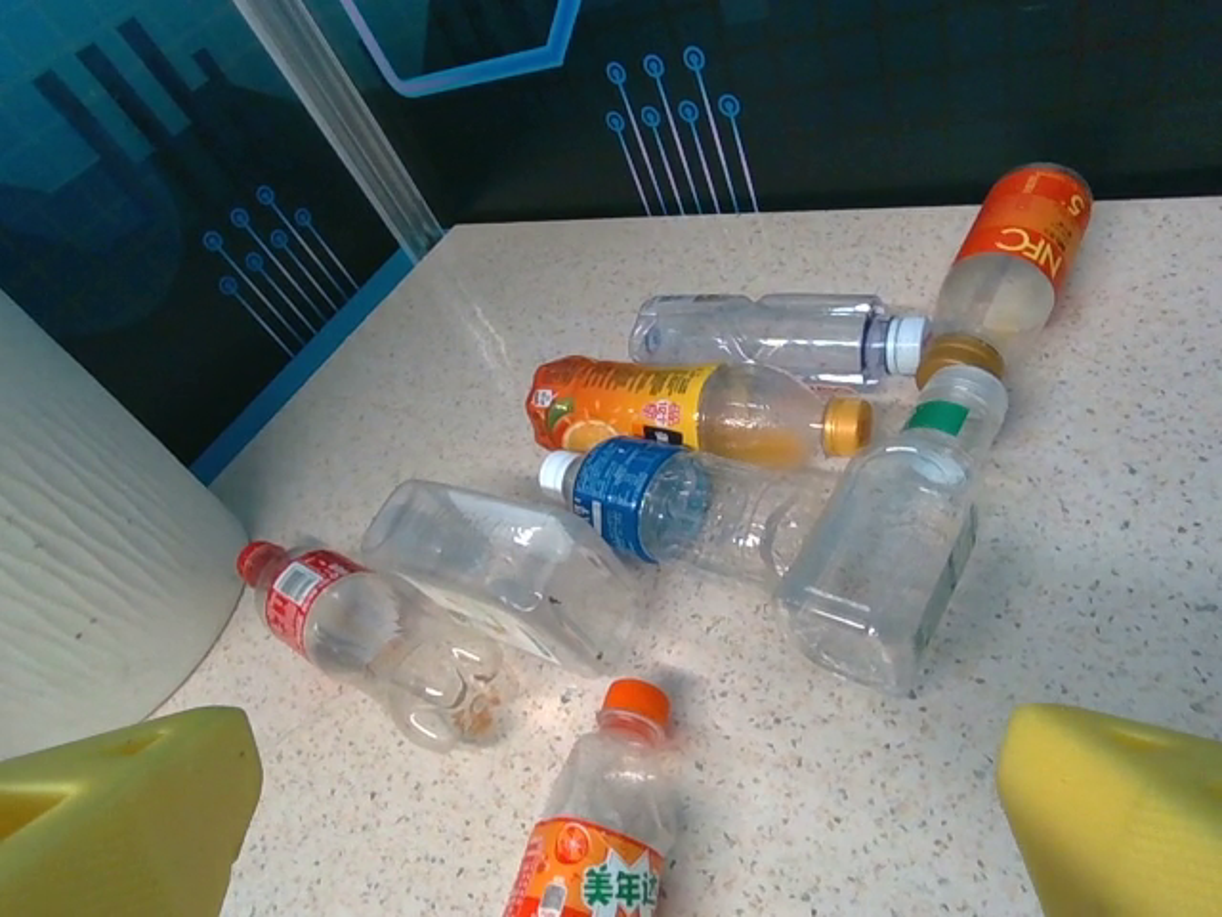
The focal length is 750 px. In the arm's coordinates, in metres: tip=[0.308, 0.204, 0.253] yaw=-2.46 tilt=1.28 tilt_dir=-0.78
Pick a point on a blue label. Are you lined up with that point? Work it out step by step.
Blue label: pixel (634, 493)
Where the gripper would land if it went straight down: below the image
Gap right in the image ≈ -0.060 m
Gap up in the image ≈ 0.217 m
Image right, in the arm's axes = (cos(yaw), sin(yaw)) = (cos(-2.46), sin(-2.46)) = (-0.777, -0.630)
Image up, in the arm's axes = (-sin(yaw), cos(yaw)) = (0.630, -0.777)
Move = gap right × image right + gap up × image up = -0.060 × (-0.777, -0.630) + 0.217 × (0.630, -0.777) = (0.183, -0.131) m
Target = tip + move = (0.308, 0.204) + (0.183, -0.131) = (0.491, 0.073) m
Distance to move = √(0.183² + (-0.131)²) = 0.225 m
Lined up (within 0.02 m)? 0.225 ≥ 0.02, so no
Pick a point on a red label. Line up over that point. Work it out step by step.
Red label: pixel (316, 600)
Where the gripper would land if it went straight down: below the image
Gap right in the image ≈ -0.247 m
Gap up in the image ≈ 0.200 m
Image right, in the arm's axes = (cos(yaw), sin(yaw)) = (cos(-2.46), sin(-2.46)) = (-0.777, -0.630)
Image up, in the arm's axes = (-sin(yaw), cos(yaw)) = (0.630, -0.777)
Move = gap right × image right + gap up × image up = -0.247 × (-0.777, -0.630) + 0.200 × (0.630, -0.777) = (0.318, 0.000) m
Target = tip + move = (0.308, 0.204) + (0.318, 0.000) = (0.626, 0.204) m
Distance to move = √(0.318² + 0.000²) = 0.318 m
Already lined up (within 0.02 m)? 0.318 ≥ 0.02, so no
